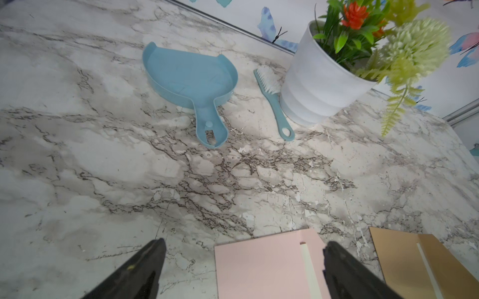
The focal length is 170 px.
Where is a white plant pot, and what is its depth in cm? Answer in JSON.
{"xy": [321, 87], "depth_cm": 22.9}
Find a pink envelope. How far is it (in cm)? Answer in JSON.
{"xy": [260, 266], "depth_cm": 18.0}
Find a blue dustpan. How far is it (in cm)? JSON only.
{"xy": [195, 80], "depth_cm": 26.3}
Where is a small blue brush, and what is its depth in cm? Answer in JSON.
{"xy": [267, 78], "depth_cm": 32.4}
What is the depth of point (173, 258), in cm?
16.0
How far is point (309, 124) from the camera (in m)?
0.308
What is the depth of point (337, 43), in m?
0.196
